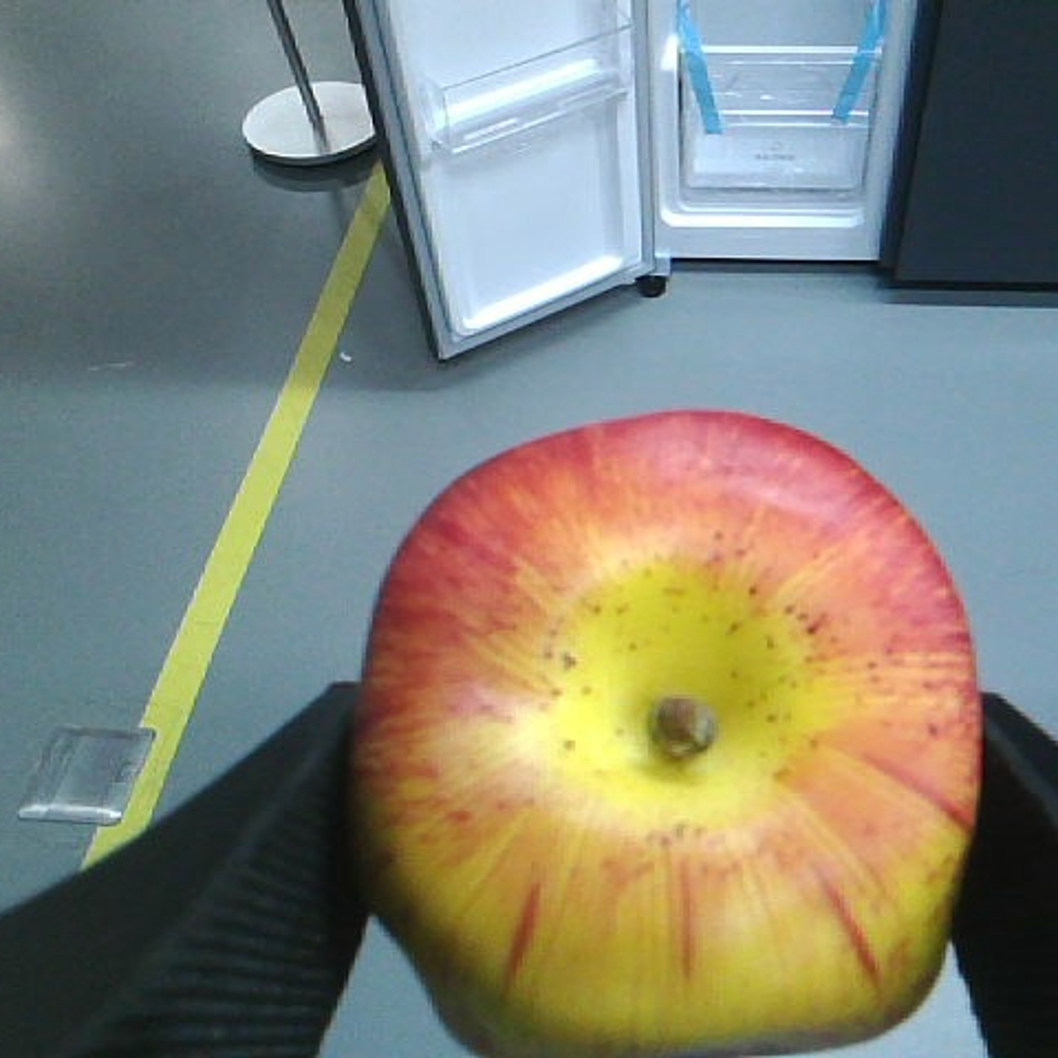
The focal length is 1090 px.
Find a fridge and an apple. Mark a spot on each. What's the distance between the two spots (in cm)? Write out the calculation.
Fridge: pixel (580, 144), depth: about 149.6 cm
Apple: pixel (664, 787), depth: about 10.1 cm
Gap across the image: about 52.4 cm
Depth gap = 149.6 - 10.1 = 139.5 cm
Total distance = sqrt(gap across the image^2 + depth gap^2) = sqrt(52.4^2 + 139.5^2) = 149.0 cm
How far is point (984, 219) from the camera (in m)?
1.637
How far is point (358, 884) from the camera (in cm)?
7.8
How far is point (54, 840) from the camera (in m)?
1.189
